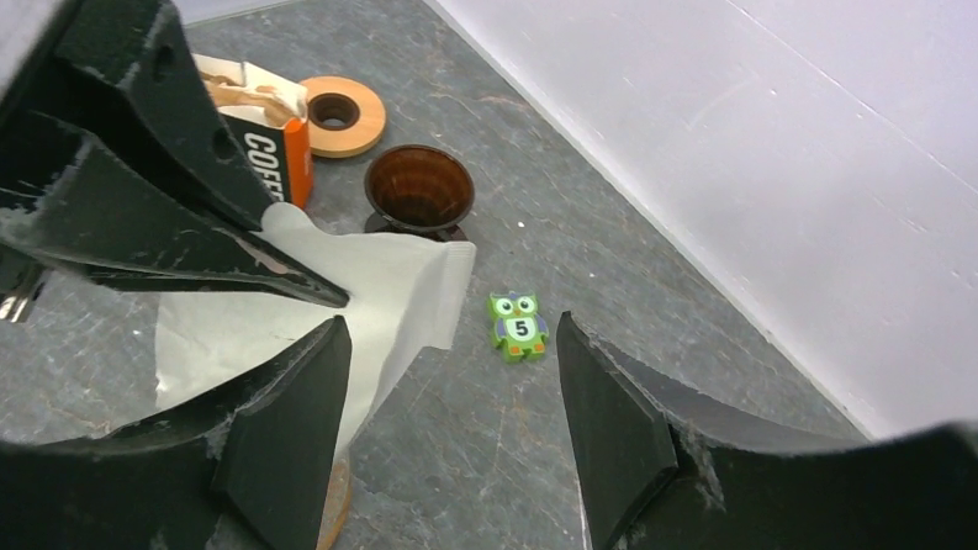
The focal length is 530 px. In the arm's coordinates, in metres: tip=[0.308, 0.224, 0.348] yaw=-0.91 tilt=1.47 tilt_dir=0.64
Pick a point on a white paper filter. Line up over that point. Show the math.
White paper filter: at (223, 331)
Where the gripper would land: (369, 514)
Gap right in the picture: about -0.071 m
Gap up in the picture: about 0.013 m
Picture right, in the arm's axes = (cos(yaw), sin(yaw)) = (cos(-0.91), sin(-0.91)) = (0.614, -0.790)
Picture up, in the arm's axes = (-sin(yaw), cos(yaw)) = (0.790, 0.614)
Move = gap right * picture right + gap up * picture up = -0.071 * (0.614, -0.790) + 0.013 * (0.790, 0.614) = (-0.033, 0.064) m
Target = tip + move = (0.308, 0.224) + (-0.033, 0.064) = (0.275, 0.288) m
Distance to move = sqrt((-0.033)^2 + 0.064^2) = 0.072 m
Lined up before moving (within 0.02 m)? 0.072 >= 0.02, so no
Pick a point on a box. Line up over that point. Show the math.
Box: at (259, 100)
Where the gripper would land: (369, 514)
Gap right in the picture: about -0.134 m
Gap up in the picture: about 0.310 m
Picture right, in the arm's axes = (cos(yaw), sin(yaw)) = (cos(-0.91), sin(-0.91)) = (0.614, -0.790)
Picture up, in the arm's axes = (-sin(yaw), cos(yaw)) = (0.790, 0.614)
Move = gap right * picture right + gap up * picture up = -0.134 * (0.614, -0.790) + 0.310 * (0.790, 0.614) = (0.163, 0.296) m
Target = tip + move = (0.308, 0.224) + (0.163, 0.296) = (0.471, 0.520) m
Distance to move = sqrt(0.163^2 + 0.296^2) = 0.338 m
Lined up before moving (within 0.02 m)? 0.338 >= 0.02, so no
